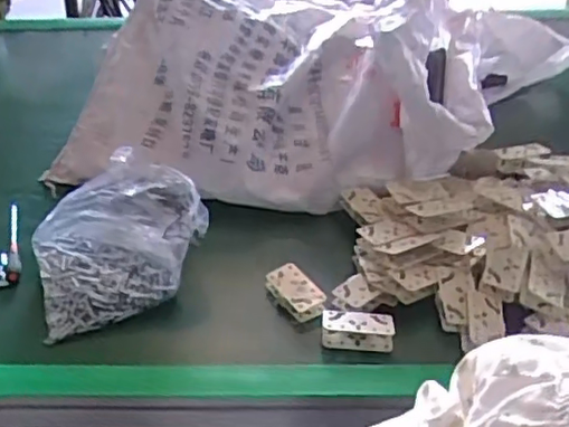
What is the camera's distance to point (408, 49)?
1045mm

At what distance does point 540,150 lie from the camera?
1119 mm

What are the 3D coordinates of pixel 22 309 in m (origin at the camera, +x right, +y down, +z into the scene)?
(-0.323, 0.118, 0.819)

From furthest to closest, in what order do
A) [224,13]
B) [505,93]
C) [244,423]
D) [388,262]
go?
[505,93], [224,13], [388,262], [244,423]

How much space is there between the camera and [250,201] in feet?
3.27

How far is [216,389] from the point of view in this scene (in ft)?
2.42

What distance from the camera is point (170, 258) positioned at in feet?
2.75

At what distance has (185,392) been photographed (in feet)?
2.41

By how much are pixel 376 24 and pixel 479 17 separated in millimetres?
324

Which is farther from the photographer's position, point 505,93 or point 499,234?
point 505,93

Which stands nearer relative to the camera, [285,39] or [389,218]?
[389,218]

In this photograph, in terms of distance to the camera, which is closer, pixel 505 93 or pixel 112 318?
pixel 112 318

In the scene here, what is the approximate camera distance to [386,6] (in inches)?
43.19

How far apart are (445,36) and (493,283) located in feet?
1.93

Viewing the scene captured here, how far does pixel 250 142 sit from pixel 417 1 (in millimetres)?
332

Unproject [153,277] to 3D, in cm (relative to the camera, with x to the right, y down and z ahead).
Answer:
(-16.0, 7.9, 82.6)

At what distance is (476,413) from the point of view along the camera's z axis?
366 millimetres

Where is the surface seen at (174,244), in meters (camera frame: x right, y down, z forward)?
(-0.136, 0.038, 0.842)

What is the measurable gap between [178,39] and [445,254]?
0.54 m

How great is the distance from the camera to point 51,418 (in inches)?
29.09

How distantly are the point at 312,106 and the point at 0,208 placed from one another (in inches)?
19.89

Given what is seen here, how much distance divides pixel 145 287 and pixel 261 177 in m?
0.26

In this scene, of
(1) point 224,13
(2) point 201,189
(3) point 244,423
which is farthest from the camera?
(1) point 224,13
